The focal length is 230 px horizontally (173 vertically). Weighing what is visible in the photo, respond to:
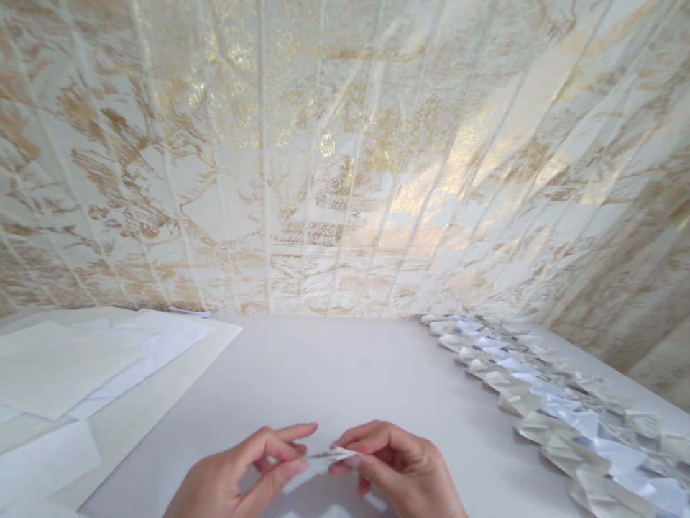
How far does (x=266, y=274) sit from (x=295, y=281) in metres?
0.060

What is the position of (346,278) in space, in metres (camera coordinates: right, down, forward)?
(0.003, 0.053, 0.467)

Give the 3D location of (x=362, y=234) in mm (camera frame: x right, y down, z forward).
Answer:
(30, -57, 404)

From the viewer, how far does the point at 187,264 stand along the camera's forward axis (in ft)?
1.327

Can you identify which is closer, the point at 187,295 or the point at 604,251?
the point at 187,295

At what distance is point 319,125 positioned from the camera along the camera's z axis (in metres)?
0.311

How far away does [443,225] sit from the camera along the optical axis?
0.425 m

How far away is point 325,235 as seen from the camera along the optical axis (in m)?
0.397

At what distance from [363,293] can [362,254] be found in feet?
0.444

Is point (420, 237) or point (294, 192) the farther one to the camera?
point (420, 237)

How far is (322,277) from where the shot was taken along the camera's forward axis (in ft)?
1.497

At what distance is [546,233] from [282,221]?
56.3cm

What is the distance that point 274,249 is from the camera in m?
0.404

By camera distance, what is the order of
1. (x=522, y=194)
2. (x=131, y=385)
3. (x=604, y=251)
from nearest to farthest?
(x=131, y=385) → (x=522, y=194) → (x=604, y=251)

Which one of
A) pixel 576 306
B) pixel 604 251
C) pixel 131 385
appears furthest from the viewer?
pixel 576 306

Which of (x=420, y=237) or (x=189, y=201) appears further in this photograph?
(x=420, y=237)

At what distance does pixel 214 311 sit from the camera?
485 mm

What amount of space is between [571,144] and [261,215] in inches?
21.13

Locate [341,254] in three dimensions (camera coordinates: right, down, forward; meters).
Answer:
(-0.007, -0.011, 0.425)

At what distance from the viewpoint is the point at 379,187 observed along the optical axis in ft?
1.171

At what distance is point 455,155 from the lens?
1.131 ft

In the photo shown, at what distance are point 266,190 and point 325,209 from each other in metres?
0.096

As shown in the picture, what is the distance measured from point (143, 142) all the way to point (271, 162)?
0.539 ft
